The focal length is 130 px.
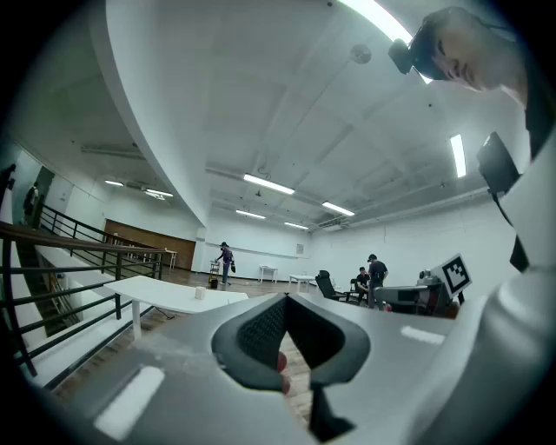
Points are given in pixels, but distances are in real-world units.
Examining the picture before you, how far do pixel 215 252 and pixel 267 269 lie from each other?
268.3 cm

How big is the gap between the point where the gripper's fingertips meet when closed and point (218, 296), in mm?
1328

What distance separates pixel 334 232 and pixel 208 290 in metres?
5.82

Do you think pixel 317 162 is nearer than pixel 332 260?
Yes

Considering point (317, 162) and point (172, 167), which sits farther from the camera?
point (317, 162)

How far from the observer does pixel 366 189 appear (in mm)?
3802

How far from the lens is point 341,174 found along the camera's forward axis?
3373 millimetres

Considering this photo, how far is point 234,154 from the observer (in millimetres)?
3060

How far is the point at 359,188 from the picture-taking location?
12.440 feet

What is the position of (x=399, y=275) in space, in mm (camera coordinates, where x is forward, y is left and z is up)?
(3032, -3505, -1446)

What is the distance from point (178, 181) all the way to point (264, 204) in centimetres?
374.0

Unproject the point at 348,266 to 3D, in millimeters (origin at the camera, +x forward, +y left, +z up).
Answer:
(4851, -2678, -1556)

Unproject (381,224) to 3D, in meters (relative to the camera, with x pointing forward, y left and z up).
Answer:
(3.975, -3.499, 0.111)

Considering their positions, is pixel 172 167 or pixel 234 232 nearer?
pixel 172 167

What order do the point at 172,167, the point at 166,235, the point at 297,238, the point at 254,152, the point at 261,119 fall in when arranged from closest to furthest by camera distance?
the point at 172,167 → the point at 261,119 → the point at 254,152 → the point at 166,235 → the point at 297,238

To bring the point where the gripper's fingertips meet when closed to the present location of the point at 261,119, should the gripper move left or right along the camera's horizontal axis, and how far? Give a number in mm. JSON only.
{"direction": "left", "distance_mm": 408}

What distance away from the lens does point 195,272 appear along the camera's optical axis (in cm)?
510.7

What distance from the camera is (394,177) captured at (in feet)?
9.88

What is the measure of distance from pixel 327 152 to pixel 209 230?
223.30 inches

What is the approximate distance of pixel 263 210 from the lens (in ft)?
18.41

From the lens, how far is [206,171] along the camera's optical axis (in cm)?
344.7

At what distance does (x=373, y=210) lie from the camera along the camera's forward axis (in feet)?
13.80

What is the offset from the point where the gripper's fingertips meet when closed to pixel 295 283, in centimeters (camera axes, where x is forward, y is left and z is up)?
(637.9, -69.7, -285.7)

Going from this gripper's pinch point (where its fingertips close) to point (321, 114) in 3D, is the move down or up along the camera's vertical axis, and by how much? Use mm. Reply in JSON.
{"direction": "up", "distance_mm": 2170}

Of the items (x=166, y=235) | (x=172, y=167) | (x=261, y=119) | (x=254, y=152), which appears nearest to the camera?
(x=172, y=167)

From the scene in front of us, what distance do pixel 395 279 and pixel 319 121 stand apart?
4.65 m

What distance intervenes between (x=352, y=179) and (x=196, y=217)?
5.03 meters
